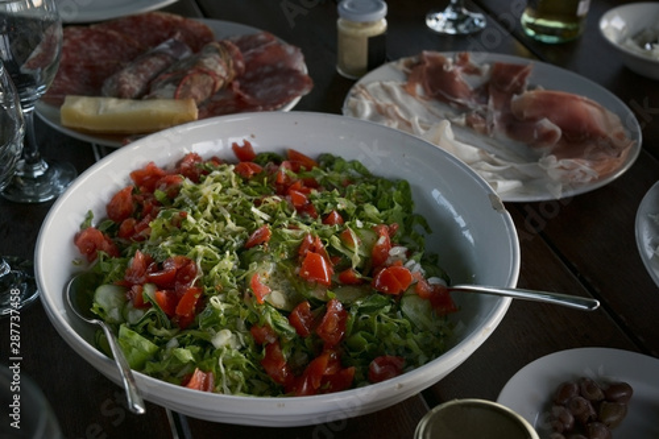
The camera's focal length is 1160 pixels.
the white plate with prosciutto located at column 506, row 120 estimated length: 272 millimetres
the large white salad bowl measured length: 376 millimetres
